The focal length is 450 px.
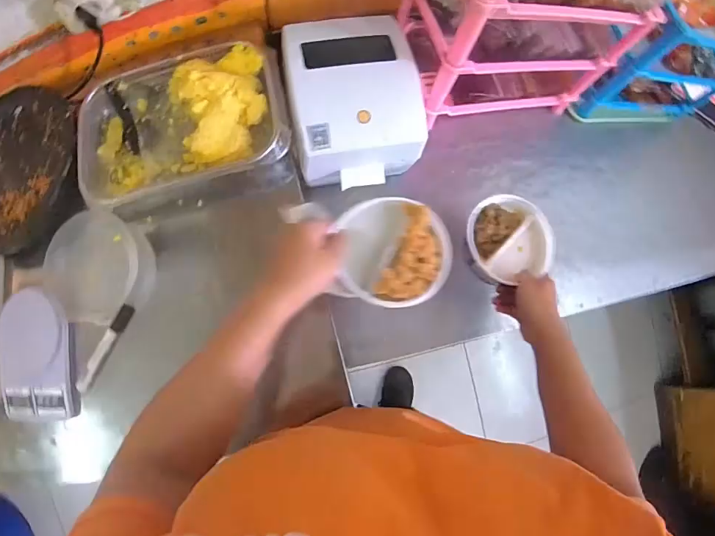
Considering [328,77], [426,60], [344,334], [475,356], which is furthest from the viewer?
[475,356]

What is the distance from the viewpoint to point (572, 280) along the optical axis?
28.15 inches

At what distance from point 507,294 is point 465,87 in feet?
1.20

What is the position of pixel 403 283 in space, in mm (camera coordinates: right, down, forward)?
(51, 17, 503)

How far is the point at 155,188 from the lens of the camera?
58.5 cm

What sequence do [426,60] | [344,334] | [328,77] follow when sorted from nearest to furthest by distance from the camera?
[328,77] → [344,334] → [426,60]

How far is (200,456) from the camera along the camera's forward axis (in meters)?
0.32

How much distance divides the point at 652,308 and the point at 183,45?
169.1 centimetres

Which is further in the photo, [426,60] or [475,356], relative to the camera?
[475,356]

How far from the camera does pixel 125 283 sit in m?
0.57

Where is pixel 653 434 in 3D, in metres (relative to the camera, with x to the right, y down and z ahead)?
(1.205, 0.638, 1.446)

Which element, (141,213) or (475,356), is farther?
(475,356)

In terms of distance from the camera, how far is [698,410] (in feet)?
3.94

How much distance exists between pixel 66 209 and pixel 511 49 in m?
0.68

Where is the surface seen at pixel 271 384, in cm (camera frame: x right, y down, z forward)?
(-13.8, 18.7, 70.1)

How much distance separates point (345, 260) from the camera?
0.50 m

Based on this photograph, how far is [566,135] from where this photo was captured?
770mm

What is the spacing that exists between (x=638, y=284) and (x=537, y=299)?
14.23 inches

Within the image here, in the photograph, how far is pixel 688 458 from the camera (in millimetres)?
1226

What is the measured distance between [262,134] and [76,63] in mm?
375

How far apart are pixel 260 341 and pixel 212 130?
0.32 meters

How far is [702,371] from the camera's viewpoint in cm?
146.5
